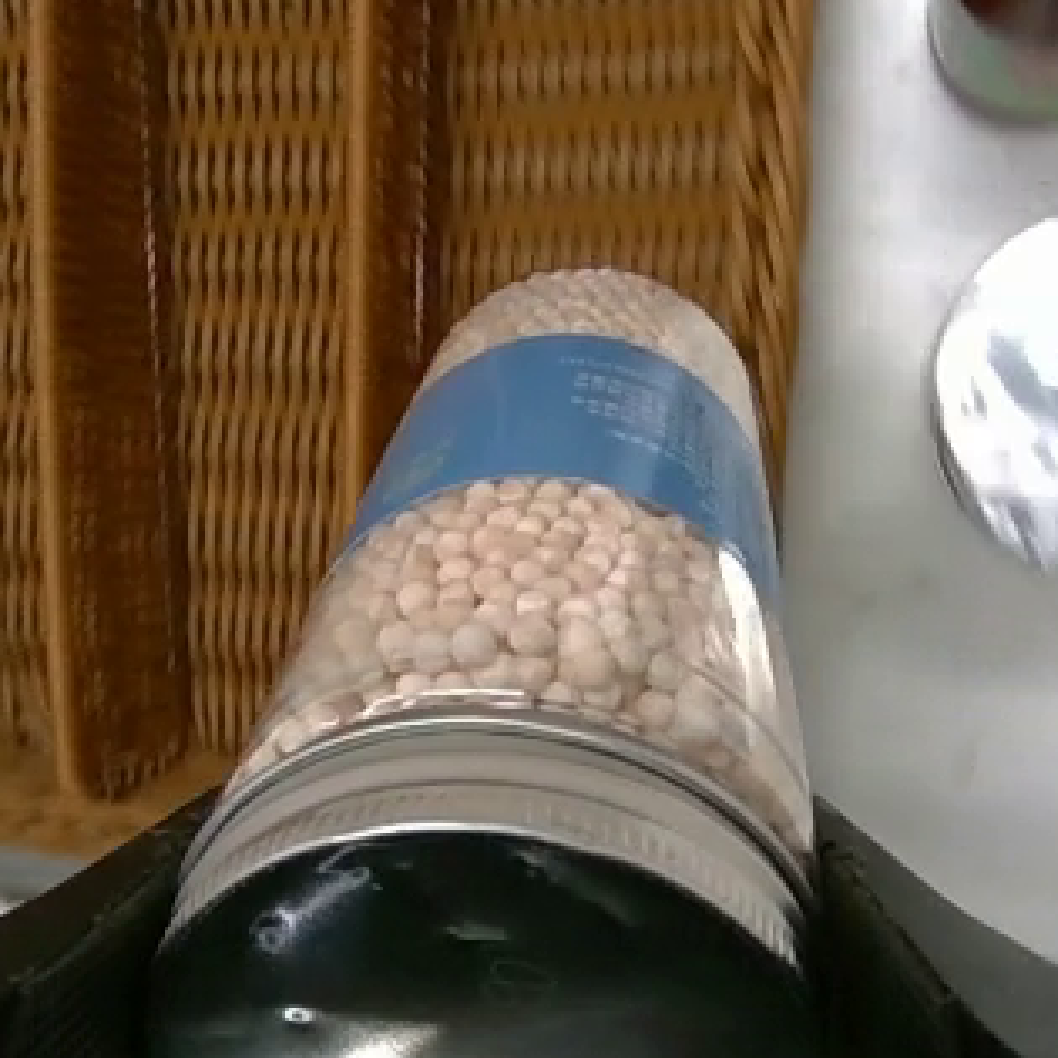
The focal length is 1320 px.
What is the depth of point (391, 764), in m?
0.103
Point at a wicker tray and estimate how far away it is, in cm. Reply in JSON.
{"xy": [119, 169], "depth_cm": 35.7}
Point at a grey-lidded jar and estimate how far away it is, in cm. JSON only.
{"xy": [485, 1046], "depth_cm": 10.3}
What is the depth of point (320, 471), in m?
0.386
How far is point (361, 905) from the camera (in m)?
0.098
